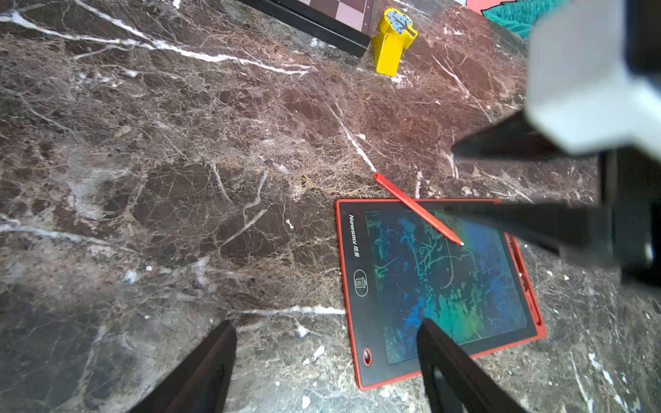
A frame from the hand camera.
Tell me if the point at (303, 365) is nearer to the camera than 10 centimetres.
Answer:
No
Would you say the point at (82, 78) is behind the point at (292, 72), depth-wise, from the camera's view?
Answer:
No
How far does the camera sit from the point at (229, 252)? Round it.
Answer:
Its depth is about 18 centimetres.
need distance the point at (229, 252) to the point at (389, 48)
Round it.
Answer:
Approximately 28 centimetres.
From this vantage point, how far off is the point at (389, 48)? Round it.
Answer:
It's 29 centimetres away.
